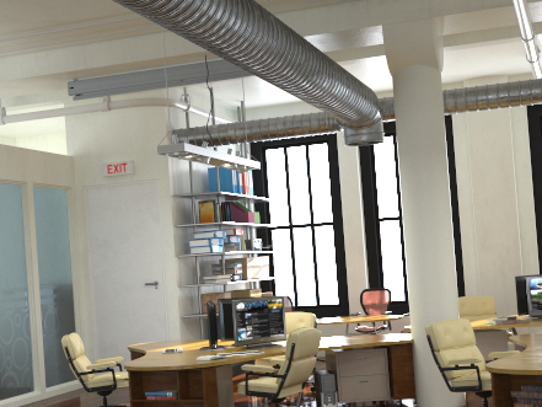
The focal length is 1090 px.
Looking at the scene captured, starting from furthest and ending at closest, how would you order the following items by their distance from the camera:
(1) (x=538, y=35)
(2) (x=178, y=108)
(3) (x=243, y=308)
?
(2) (x=178, y=108), (1) (x=538, y=35), (3) (x=243, y=308)

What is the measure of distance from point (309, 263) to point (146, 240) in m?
9.52

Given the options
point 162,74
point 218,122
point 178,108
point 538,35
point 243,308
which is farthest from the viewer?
point 218,122

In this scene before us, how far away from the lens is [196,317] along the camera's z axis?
16650mm

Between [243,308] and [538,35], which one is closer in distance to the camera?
[243,308]

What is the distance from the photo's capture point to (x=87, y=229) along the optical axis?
16.4m

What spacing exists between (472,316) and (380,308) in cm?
239

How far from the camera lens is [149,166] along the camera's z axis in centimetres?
1611

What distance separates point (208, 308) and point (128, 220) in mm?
4399

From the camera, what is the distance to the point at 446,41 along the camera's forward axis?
14549mm

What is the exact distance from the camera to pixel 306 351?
10.8 m

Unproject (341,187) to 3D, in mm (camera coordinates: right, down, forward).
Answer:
(1162, -266, 19151)

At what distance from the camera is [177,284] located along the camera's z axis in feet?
52.4

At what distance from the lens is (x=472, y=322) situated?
14.5 m

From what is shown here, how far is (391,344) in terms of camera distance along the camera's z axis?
1231 centimetres

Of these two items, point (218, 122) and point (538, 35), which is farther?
point (218, 122)

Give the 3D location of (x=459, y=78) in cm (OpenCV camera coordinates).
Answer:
(295, -200, 1823)

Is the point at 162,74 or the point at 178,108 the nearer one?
the point at 162,74

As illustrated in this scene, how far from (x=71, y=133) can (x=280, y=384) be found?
720 cm

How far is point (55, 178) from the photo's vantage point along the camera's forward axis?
621 inches

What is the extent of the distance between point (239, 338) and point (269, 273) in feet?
24.9

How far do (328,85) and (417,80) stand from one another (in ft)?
4.32

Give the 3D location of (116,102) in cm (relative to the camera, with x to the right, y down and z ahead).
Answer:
(-221, -144, 1542)
